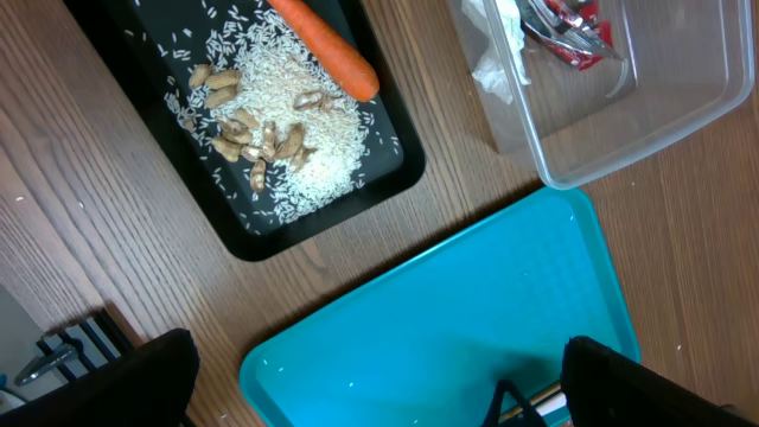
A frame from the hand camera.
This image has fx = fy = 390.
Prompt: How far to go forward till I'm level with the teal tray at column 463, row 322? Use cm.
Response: 26.2 cm

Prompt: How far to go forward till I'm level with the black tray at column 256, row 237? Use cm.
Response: 24.2 cm

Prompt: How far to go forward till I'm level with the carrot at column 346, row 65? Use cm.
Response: 26.0 cm

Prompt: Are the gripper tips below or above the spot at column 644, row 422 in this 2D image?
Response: above

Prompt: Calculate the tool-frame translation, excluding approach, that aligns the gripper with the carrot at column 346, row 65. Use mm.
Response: left by 28 mm, then up by 44 mm

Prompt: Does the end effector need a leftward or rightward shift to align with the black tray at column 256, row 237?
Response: left

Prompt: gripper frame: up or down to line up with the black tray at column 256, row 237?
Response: down

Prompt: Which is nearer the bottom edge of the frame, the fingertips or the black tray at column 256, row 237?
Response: the fingertips

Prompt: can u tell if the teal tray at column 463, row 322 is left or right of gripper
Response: right

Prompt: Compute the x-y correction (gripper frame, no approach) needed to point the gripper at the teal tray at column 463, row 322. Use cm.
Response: right by 9.1 cm, then down by 22.3 cm

